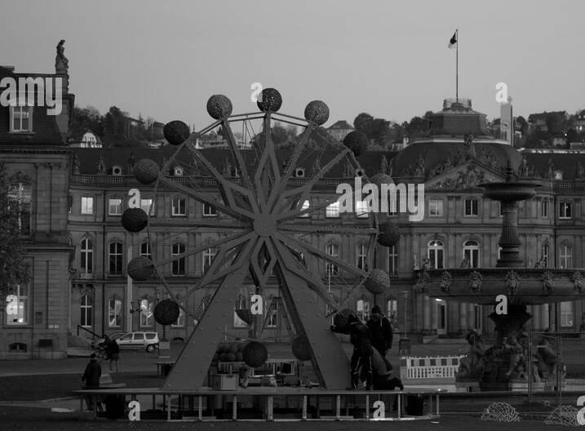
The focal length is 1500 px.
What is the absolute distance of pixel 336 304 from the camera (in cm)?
3535

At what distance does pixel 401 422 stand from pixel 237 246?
5982mm

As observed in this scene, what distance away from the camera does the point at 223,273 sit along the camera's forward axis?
114 ft

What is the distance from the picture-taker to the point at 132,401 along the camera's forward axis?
3286 cm

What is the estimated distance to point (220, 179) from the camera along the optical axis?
33.8 m

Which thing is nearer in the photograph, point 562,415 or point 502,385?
point 562,415

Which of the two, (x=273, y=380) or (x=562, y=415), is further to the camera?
(x=273, y=380)

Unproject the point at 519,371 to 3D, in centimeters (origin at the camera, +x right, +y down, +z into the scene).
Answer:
(702, 481, 4598)

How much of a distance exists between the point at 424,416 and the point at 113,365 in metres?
35.6

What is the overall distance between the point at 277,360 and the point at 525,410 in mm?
18677

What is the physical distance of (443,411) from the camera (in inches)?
1449

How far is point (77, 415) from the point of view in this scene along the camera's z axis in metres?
34.3

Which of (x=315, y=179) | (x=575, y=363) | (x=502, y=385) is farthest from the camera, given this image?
(x=575, y=363)

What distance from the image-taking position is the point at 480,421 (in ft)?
105

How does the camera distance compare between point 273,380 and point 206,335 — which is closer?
point 206,335

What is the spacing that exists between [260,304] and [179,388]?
905cm

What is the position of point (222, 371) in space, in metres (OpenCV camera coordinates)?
(-1.76, 3.90, 37.71)

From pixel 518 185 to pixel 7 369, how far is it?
27.9 metres

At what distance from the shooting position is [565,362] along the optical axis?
2749 inches

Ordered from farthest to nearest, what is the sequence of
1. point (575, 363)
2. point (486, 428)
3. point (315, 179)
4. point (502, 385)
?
1. point (575, 363)
2. point (502, 385)
3. point (315, 179)
4. point (486, 428)

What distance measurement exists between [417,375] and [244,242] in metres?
19.0

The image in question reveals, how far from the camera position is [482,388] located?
147 ft

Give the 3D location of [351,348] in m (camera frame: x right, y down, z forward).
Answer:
(2.98, 6.77, 75.80)
